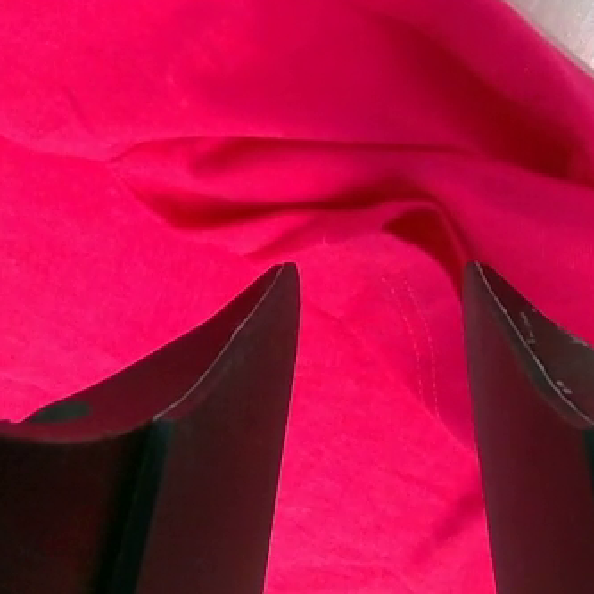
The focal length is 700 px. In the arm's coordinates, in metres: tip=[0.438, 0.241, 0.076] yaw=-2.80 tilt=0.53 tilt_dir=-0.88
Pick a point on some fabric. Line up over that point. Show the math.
Fabric: at (134, 63)
Where the gripper would land: (401, 223)
Offset right in the picture ≈ -0.072 m
Offset up in the picture ≈ 0.036 m
Picture right, in the arm's axes = (cos(yaw), sin(yaw)) = (cos(-2.80), sin(-2.80)) = (-0.942, -0.335)
Picture up, in the arm's axes = (-sin(yaw), cos(yaw)) = (0.335, -0.942)
Move = offset right · picture right + offset up · picture up = -0.072 · (-0.942, -0.335) + 0.036 · (0.335, -0.942) = (0.080, -0.010) m
New position = tip + move = (0.438, 0.241) + (0.080, -0.010) = (0.518, 0.231) m
Distance to move = √(0.080² + (-0.010)²) = 0.081 m
Already lined up (within 0.02 m)? 0.081 ≥ 0.02, so no
